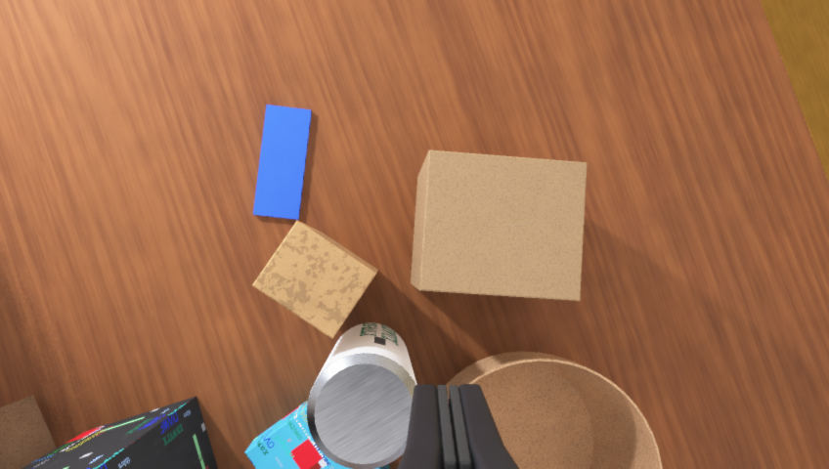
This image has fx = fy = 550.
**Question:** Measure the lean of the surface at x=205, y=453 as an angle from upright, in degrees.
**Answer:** 0

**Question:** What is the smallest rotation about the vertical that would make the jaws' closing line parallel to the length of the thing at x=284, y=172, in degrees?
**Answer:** 84

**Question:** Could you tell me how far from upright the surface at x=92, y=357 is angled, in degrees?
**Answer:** 90

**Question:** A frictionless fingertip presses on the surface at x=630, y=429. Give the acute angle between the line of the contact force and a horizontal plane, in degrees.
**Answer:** 5

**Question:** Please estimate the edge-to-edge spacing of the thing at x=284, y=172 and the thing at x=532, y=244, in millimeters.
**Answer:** 80

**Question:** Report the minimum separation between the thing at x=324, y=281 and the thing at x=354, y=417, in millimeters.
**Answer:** 9

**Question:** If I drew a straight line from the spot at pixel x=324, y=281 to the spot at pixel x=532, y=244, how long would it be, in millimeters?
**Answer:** 113

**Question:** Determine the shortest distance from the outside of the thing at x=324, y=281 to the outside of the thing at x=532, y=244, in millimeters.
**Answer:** 23

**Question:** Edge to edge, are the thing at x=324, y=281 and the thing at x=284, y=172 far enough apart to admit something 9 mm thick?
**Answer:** Yes.

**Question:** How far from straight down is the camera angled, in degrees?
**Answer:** 4

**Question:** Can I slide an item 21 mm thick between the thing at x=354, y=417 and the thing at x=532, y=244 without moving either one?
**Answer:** Yes.

